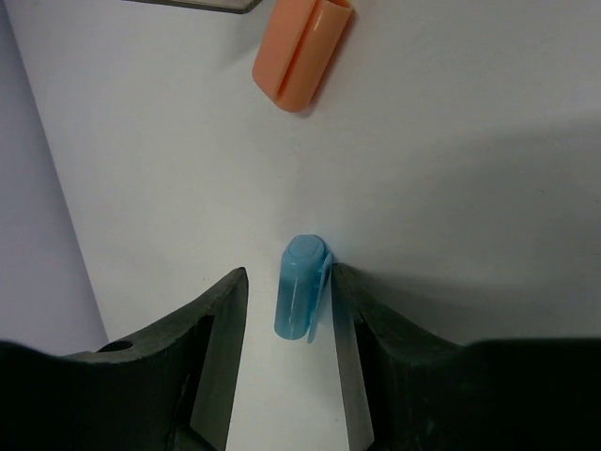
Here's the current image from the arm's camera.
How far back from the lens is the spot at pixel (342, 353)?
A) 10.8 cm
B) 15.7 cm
A
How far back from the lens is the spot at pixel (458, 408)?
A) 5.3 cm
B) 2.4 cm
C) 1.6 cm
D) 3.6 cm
D
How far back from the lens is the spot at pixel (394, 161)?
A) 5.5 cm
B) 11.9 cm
B
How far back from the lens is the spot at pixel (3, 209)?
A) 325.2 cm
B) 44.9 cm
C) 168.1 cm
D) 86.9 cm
B
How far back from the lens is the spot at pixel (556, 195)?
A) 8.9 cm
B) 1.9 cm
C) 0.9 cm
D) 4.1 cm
A
